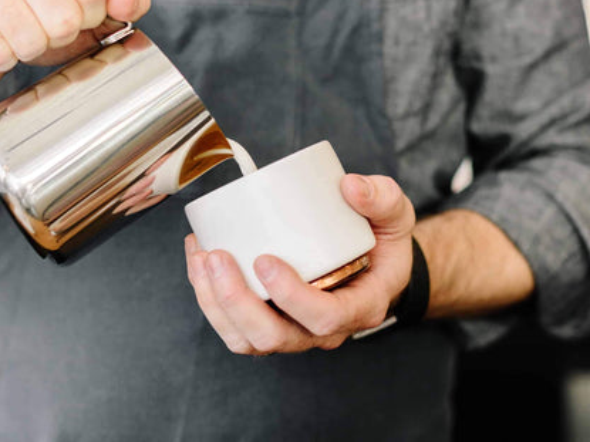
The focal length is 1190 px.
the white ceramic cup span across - 8.1 cm
